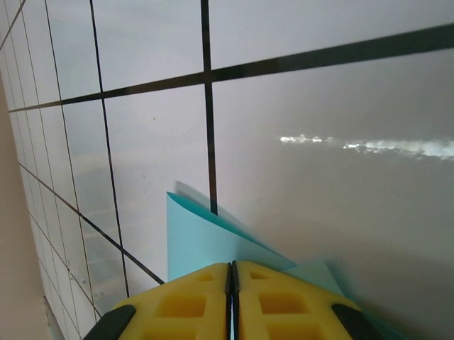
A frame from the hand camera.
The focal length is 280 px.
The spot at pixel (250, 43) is 0.0cm above the floor.
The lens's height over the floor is 6.2cm.
